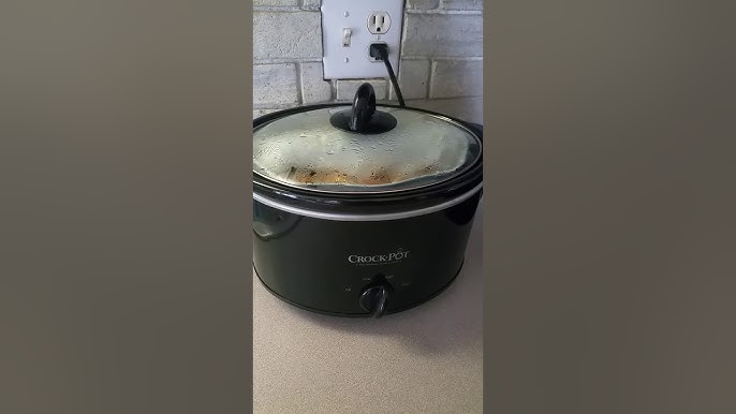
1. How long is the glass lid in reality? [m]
0.343
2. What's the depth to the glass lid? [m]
0.974
